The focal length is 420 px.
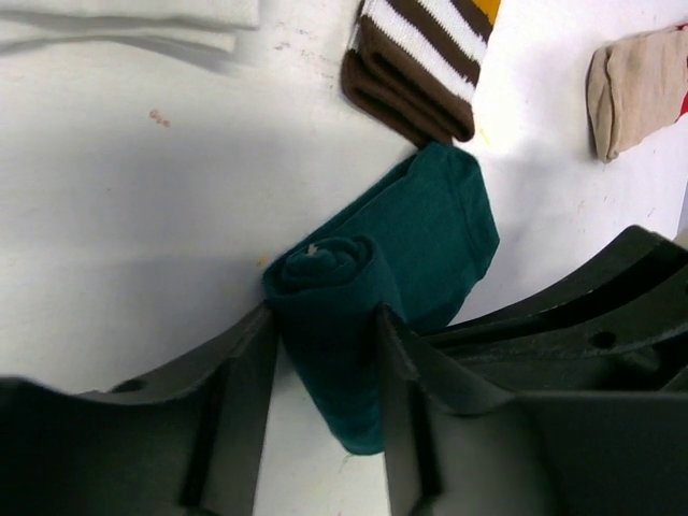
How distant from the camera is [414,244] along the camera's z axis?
0.615 feet

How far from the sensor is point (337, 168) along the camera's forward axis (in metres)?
0.16

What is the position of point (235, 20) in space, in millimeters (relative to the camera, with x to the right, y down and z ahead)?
(-26, -59, 103)

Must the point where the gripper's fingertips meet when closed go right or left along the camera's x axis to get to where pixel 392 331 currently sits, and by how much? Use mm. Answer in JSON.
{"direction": "right", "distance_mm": 19}

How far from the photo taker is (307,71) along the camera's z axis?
0.15 meters

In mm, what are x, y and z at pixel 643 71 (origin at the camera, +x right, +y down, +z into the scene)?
(228, -144, 316)

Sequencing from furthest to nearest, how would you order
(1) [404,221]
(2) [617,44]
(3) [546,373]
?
(2) [617,44]
(1) [404,221]
(3) [546,373]

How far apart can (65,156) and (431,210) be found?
5.47 inches

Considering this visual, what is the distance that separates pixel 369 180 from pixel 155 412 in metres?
0.14

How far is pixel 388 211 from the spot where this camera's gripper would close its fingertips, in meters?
0.05

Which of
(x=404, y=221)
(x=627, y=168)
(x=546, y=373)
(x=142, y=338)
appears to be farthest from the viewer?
(x=627, y=168)

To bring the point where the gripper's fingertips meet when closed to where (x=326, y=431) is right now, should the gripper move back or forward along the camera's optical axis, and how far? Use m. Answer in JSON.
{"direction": "forward", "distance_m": 0.036}

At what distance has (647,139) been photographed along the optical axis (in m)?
0.39

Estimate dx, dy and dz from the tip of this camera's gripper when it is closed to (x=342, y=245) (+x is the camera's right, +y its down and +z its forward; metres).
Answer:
(0.006, -0.023, 0.002)

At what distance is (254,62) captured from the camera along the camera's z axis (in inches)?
5.31

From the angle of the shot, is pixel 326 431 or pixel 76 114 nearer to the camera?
pixel 76 114

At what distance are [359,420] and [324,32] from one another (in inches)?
5.62

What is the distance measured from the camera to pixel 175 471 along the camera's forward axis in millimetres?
60

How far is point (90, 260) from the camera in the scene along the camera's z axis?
0.378ft

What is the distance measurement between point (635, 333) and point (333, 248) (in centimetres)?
10.6

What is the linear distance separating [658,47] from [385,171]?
0.30 m

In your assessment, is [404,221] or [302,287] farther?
[404,221]

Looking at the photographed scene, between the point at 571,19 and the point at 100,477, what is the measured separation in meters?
0.32

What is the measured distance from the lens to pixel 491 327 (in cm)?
17.5

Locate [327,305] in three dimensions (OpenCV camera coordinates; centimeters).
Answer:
(-0.5, 1.5, 13.9)

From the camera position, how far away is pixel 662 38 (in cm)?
33.5
